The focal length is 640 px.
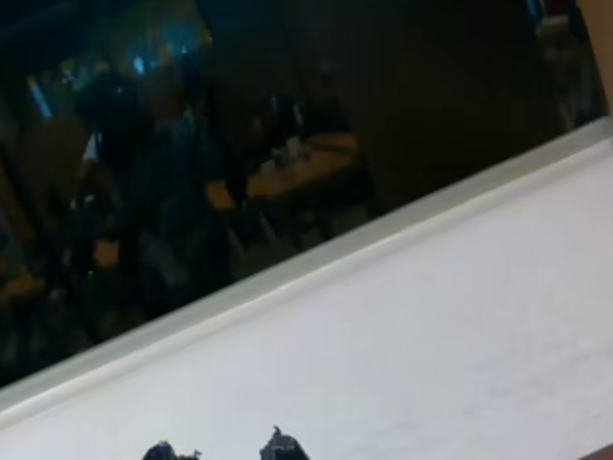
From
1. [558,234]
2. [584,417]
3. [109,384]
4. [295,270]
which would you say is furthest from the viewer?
[584,417]

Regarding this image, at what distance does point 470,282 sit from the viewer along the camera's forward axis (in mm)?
741

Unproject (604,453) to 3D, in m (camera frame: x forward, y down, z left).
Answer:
(0.818, 0.271, -0.355)

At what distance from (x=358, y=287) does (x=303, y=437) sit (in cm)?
18.2

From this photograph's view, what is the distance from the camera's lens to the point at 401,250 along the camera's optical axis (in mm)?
712

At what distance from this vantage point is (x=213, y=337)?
672mm

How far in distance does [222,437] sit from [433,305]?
0.904ft

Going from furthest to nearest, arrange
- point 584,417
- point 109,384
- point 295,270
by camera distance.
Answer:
point 584,417 → point 295,270 → point 109,384

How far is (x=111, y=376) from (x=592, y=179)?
567mm

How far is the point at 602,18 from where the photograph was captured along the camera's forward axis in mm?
697

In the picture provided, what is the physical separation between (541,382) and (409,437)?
0.553 ft

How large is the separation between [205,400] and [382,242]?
0.840 feet

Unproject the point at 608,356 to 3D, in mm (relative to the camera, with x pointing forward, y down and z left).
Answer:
(805, 151, -350)

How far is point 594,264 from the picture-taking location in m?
0.777

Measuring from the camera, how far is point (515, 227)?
74.4 centimetres

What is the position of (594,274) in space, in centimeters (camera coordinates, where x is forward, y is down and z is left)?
(78.0, 5.2, -32.2)

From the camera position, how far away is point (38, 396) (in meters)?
0.632

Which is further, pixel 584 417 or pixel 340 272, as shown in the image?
pixel 584 417

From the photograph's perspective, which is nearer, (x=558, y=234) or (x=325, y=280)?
(x=325, y=280)

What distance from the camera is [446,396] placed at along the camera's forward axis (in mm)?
759

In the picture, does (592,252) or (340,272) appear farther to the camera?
(592,252)

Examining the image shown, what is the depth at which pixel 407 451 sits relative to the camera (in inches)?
29.88

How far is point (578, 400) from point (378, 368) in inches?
10.16
